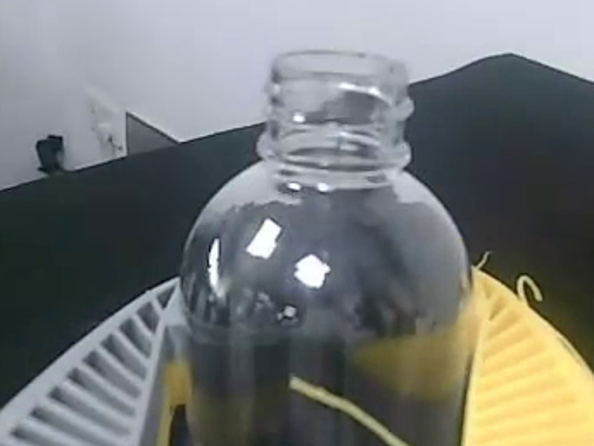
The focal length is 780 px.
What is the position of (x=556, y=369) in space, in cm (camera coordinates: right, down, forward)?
(3.5, 2.0, 10.7)

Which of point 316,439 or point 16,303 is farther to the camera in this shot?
point 16,303

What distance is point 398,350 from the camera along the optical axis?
106 mm

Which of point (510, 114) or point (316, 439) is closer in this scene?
point (316, 439)

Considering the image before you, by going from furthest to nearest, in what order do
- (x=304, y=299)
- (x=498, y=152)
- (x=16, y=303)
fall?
(x=498, y=152) > (x=16, y=303) > (x=304, y=299)

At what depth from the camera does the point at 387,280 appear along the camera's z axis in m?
0.106

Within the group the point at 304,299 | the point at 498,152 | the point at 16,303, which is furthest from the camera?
the point at 498,152

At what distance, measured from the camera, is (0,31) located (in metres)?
1.599

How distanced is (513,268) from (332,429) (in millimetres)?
370

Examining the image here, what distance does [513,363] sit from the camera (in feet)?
0.359

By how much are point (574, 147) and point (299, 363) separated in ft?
1.876

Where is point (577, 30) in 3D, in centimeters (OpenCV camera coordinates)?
(27.4, -18.8, 75.1)

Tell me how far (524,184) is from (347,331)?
0.485 metres

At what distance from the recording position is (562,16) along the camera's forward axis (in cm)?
75.6

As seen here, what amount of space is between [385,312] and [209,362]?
0.026m

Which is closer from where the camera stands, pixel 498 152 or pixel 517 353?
pixel 517 353

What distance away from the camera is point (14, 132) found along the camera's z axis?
1.699 m

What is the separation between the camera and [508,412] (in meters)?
0.101

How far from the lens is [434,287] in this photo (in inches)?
4.31

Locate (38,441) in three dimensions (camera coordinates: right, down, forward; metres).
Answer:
(-0.030, 0.026, 0.095)

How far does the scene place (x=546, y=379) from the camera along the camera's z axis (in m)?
0.106
